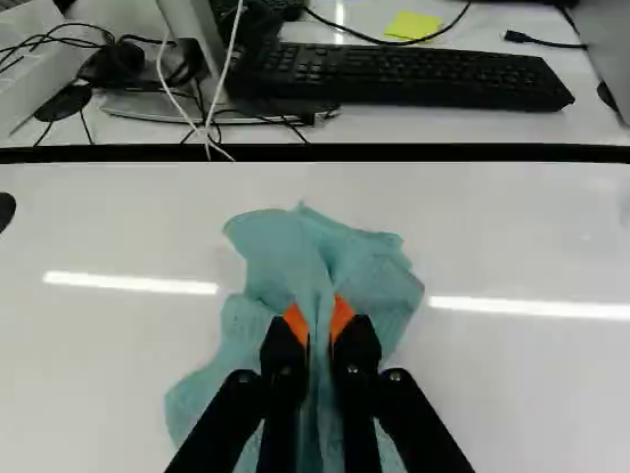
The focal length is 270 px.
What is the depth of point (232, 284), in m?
0.260
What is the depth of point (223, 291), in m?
0.258
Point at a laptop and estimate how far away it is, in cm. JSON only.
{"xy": [614, 33], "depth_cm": 34.9}
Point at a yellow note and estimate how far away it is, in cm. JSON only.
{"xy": [411, 25], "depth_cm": 46.3}
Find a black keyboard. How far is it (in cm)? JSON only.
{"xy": [422, 76], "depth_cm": 34.7}
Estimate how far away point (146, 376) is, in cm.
22.6
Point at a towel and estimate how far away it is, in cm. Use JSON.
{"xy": [304, 257], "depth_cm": 16.4}
